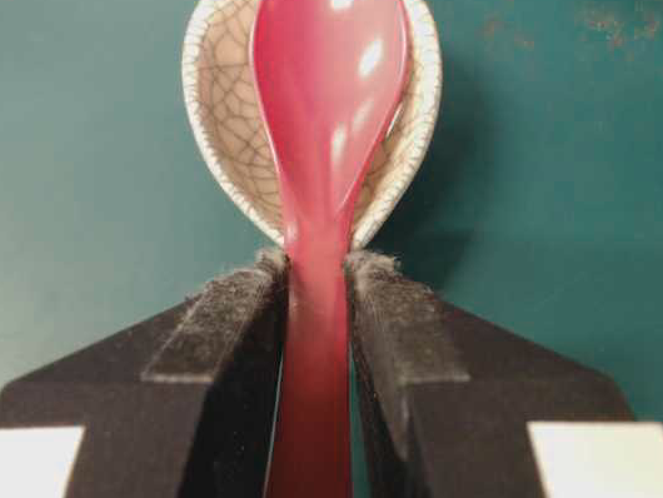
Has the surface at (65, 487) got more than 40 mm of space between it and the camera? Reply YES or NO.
YES
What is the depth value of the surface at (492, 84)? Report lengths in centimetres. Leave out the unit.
22.0
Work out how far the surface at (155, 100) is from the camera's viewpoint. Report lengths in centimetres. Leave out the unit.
22.7
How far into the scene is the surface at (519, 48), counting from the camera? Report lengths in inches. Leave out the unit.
8.9
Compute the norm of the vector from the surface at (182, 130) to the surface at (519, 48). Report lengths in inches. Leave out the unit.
3.8
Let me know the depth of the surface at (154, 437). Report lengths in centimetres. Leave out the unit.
8.1
